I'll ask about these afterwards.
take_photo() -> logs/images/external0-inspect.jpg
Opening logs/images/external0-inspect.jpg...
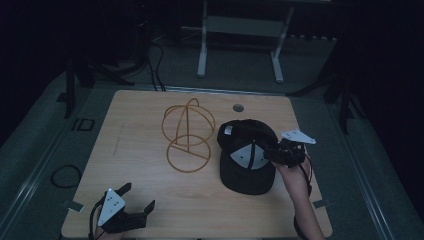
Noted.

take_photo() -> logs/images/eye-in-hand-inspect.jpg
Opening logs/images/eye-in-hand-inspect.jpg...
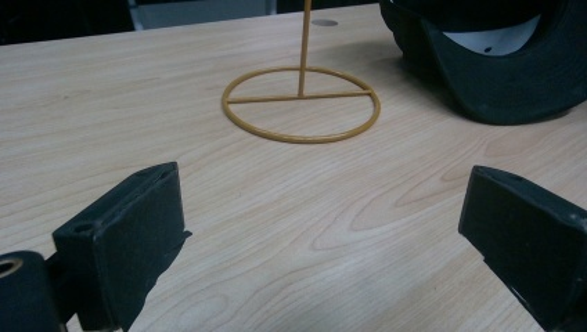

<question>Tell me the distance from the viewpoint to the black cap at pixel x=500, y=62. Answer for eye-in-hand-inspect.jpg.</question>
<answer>29.0 cm or so.</answer>
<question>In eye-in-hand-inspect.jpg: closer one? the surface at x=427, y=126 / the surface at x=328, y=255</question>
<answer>The surface at x=328, y=255, by the look of it.</answer>
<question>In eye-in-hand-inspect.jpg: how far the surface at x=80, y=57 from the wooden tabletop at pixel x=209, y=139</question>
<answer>Around 27.4 cm, point to point.</answer>
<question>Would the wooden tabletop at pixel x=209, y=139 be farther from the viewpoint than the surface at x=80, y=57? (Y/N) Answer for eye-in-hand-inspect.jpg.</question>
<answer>N</answer>
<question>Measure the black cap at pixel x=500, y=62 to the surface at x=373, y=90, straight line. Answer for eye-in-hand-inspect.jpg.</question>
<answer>About 12.2 cm apart.</answer>
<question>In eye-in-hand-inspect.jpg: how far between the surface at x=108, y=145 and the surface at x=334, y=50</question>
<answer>About 32.5 cm apart.</answer>
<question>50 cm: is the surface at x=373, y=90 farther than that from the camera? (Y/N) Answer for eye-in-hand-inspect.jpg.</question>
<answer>N</answer>
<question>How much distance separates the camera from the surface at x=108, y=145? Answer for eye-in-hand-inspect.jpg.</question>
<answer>Depth: 24.2 cm.</answer>
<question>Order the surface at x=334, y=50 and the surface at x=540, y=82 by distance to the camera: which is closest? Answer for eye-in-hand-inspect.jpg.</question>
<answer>The surface at x=540, y=82 is closer to the camera.</answer>
